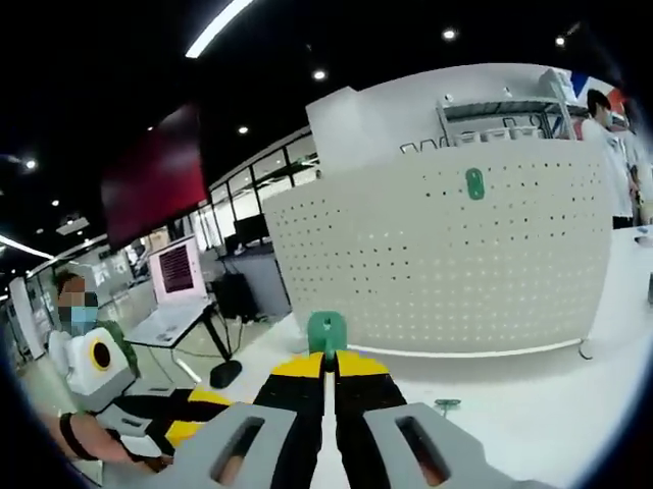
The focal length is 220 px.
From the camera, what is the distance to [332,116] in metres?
2.440

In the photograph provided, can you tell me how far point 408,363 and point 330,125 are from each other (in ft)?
9.346

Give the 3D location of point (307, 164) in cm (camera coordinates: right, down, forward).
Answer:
(-40.6, -157.7, 363.9)

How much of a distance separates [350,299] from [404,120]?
2.625 metres

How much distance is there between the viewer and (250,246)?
2.889 m

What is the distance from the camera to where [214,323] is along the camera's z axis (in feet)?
8.505

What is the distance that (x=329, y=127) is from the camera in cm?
251.1

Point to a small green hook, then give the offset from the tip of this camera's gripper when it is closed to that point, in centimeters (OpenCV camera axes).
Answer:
(328, 332), offset (-1.3, -0.5, 0.2)

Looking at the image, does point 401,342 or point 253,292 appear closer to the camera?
point 401,342

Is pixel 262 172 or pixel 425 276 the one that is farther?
pixel 262 172

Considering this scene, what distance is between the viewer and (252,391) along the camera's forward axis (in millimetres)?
371

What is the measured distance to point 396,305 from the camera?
1.223 feet

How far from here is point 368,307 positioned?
0.405 m

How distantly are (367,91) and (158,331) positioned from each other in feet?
10.438

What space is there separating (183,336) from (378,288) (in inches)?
21.54

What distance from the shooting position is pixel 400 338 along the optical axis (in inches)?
15.38

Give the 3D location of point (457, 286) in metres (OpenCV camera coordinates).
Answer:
(0.206, 0.056, 0.303)

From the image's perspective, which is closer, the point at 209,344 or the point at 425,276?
the point at 425,276
